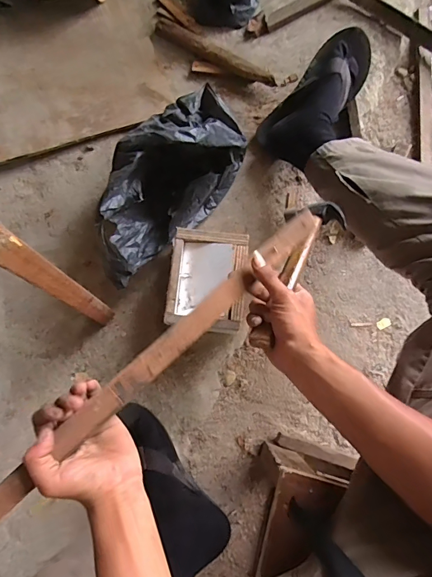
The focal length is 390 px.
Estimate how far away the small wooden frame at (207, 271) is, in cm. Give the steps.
Opposite edges: (225, 232), (213, 333)
True size ~ 16.5 cm
Size in pixels = sqrt((225 - 213)**2 + (333 - 232)**2) = 102 px
Distance from the camera = focal length * true size / size in pixels = 390 * 16.5 / 102 = 63.1 cm
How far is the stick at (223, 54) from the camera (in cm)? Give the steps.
Opposite edges: (155, 24), (277, 85)
True size ~ 28.5 cm
Size in pixels = sqrt((277 - 155)**2 + (85 - 24)**2) = 136 px
Distance from the camera = focal length * true size / size in pixels = 390 * 28.5 / 136 = 81.7 cm
